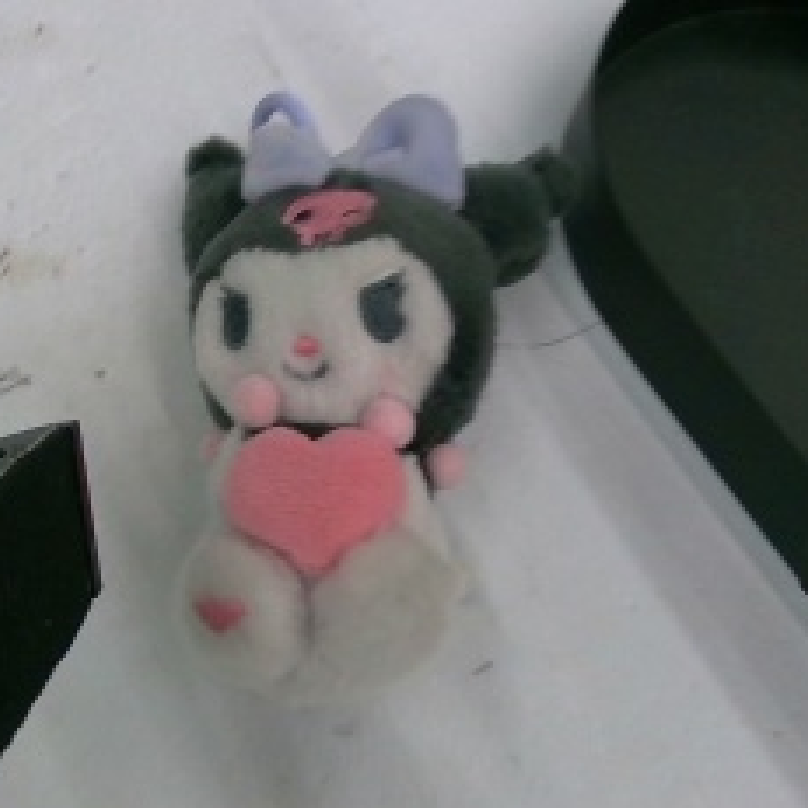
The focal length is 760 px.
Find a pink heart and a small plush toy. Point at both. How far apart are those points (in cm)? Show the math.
Pink heart: at (313, 491), depth ≈ 12.3 cm
Small plush toy: at (355, 250), depth ≈ 13.7 cm
Difference in the image plane ≈ 4.3 cm
Depth difference = 13.7 - 12.3 = 1.4 cm
Straight-line distance = √(difference in the image plane² + depth difference²) = √(4.3² + 1.4²) = 4.5 cm
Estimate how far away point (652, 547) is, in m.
0.180
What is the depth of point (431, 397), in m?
0.140
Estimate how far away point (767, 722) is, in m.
0.168
